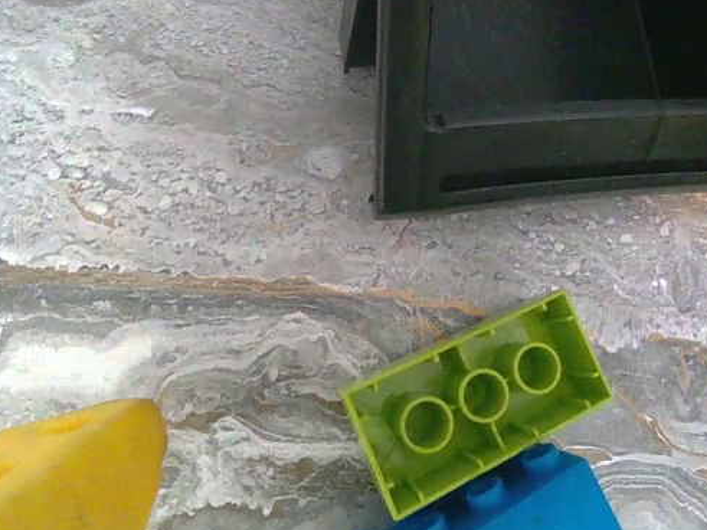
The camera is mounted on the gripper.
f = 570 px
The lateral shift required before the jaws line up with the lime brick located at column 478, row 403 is 0.4 inches right.
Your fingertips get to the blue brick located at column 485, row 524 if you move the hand 0.4 inches right, 1.7 inches down and 0.6 inches forward.
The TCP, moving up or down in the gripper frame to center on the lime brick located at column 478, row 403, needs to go 1.4 inches down.
